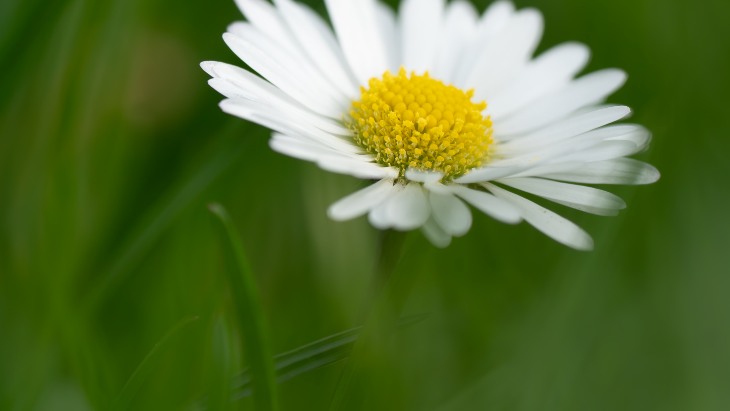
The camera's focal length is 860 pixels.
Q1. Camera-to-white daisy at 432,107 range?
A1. 0.046m

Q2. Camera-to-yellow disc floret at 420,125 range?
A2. 0.045m

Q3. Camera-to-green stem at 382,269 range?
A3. 0.039m

